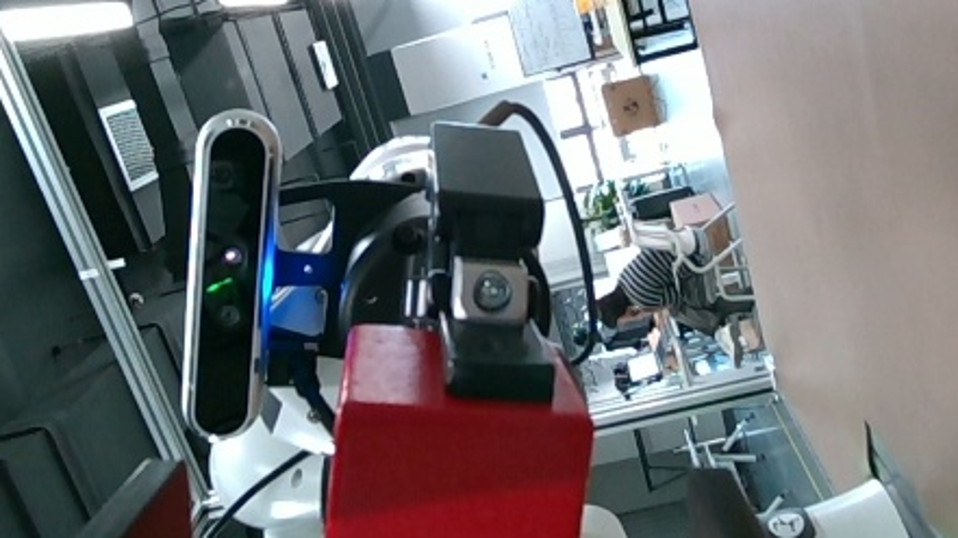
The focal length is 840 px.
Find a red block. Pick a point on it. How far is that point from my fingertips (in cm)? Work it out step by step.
Where the fingertips would meet: pixel (447, 484), depth ≈ 16.4 cm
Red block: pixel (457, 495), depth ≈ 21.6 cm
Ahead = object depth − fingertip depth = 21.6 − 16.4 = 5.2 cm
Right of the fingertips ≈ -0.1 cm
Down from the fingertips ≈ 2.2 cm
Straight-line distance = √(ahead² + right² + down²) = √(5.2² + (-0.1)² + 2.2²) = 5.6 cm
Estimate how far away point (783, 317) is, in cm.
123.1
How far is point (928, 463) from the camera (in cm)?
71.9
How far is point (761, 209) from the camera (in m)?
1.195
